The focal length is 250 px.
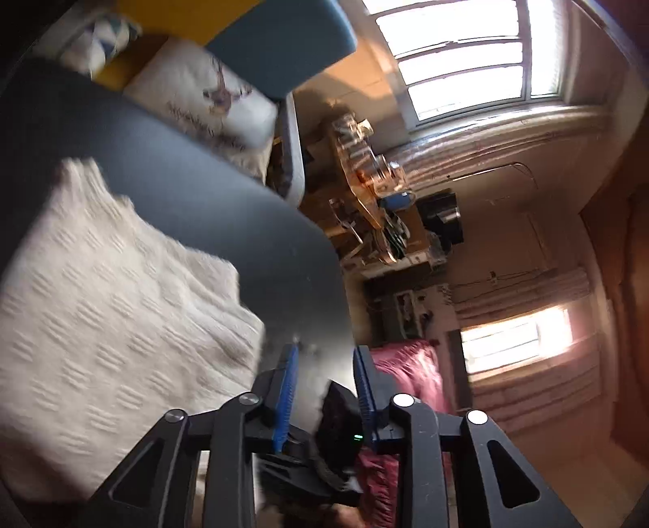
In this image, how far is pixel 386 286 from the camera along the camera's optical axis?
276.7 centimetres

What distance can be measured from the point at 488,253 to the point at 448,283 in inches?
25.26

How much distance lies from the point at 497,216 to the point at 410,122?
1.943 m

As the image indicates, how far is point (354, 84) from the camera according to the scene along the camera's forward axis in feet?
3.099

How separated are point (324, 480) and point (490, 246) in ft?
10.206

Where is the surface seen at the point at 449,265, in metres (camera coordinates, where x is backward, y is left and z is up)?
(-2.686, -1.495, 0.233)

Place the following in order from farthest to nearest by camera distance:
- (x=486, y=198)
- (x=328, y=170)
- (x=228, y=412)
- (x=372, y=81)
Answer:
(x=486, y=198) → (x=328, y=170) → (x=372, y=81) → (x=228, y=412)

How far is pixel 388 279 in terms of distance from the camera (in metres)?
2.760

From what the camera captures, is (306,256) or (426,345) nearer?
(306,256)

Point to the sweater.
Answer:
(106, 301)

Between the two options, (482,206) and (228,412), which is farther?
(482,206)

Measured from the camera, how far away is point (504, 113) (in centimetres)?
100.5

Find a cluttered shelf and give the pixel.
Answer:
(373,195)

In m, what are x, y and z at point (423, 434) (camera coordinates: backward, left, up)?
(-0.063, -0.031, -0.046)

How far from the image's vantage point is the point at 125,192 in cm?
20.6

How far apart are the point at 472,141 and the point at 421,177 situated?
1.434 feet

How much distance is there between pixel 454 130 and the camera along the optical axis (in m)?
1.186

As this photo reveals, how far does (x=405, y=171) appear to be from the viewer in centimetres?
137.9

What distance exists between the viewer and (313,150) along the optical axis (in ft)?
4.145
